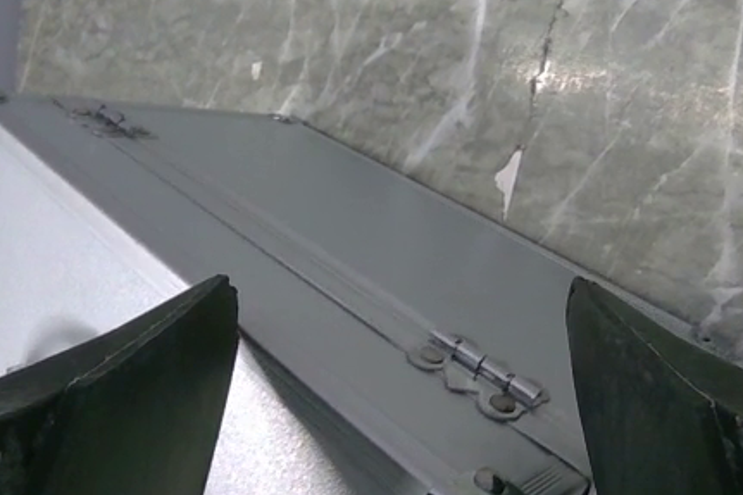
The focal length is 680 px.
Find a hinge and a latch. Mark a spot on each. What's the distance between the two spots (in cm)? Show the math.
Hinge: pixel (106, 121), depth ≈ 25.1 cm
Latch: pixel (504, 394), depth ≈ 15.5 cm
Difference in the image plane ≈ 15.6 cm
Depth difference = 25.1 − 15.5 = 9.6 cm
Straight-line distance = √(difference in the image plane² + depth difference²) = √(15.6² + 9.6²) = 18.3 cm
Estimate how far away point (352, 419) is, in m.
0.131
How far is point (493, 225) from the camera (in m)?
0.291
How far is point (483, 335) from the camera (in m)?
0.180
